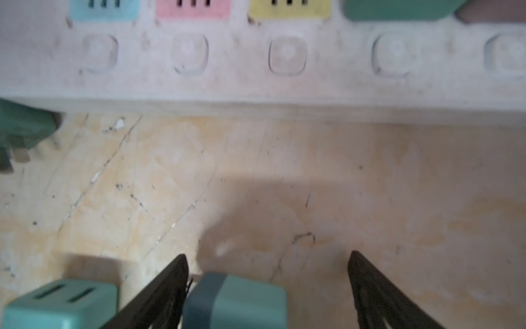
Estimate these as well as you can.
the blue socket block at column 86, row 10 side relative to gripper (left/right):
Left.
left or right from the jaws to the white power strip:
Right.
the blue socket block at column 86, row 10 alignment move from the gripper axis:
81 mm to the left / 107 mm up.
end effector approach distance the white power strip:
16 mm.
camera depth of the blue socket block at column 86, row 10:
84 mm.
